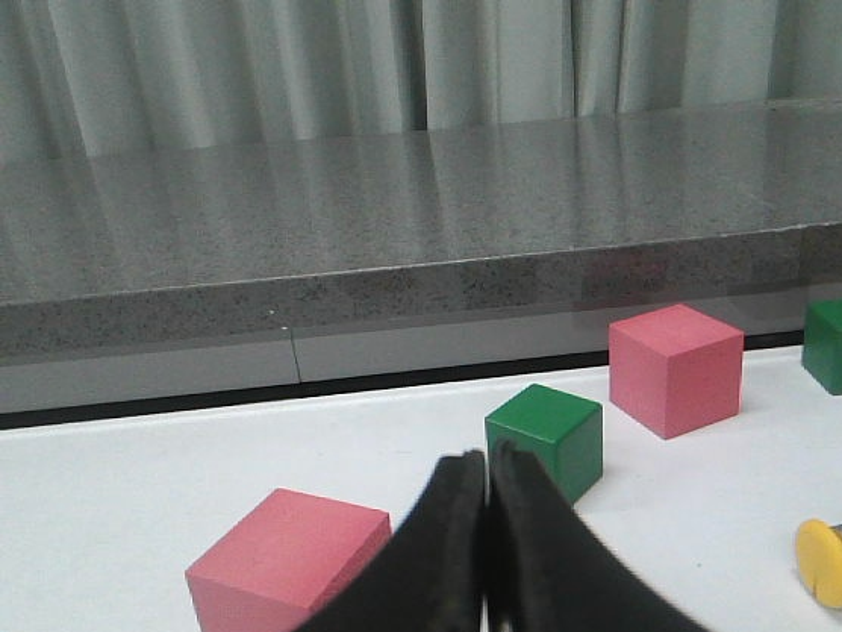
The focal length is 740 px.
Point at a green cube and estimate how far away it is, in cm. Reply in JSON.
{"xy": [550, 423], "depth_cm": 40.6}
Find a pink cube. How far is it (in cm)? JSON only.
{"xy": [300, 546], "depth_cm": 31.1}
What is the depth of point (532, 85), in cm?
111.3
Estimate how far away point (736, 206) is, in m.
0.59
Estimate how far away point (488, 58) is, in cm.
112.3
